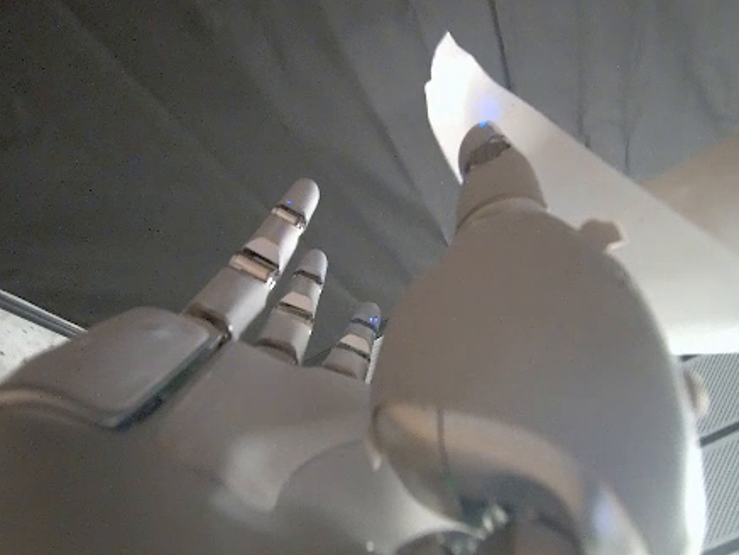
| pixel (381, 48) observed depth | 44.4 centimetres. |
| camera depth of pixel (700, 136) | 65.0 centimetres. |
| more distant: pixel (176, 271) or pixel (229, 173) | Pixel (176, 271). |
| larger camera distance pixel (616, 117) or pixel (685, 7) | Pixel (616, 117). |
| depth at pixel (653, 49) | 52.6 centimetres. |
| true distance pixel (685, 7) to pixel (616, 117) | 13.5 centimetres. |
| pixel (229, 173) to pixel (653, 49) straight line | 60.3 centimetres. |
